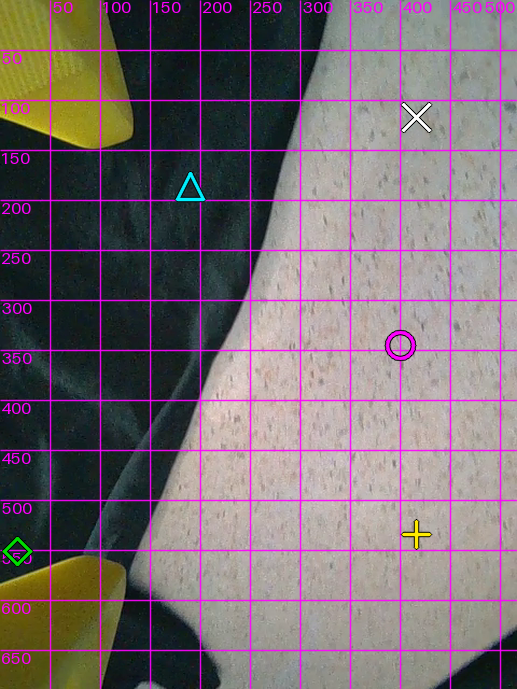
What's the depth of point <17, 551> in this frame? 0.286 meters
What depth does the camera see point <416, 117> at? 0.165 meters
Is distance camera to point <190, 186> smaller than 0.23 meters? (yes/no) Yes
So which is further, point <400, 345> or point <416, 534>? Point <416, 534>
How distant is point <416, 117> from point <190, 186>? 0.096 meters
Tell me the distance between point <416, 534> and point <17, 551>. 0.272 meters
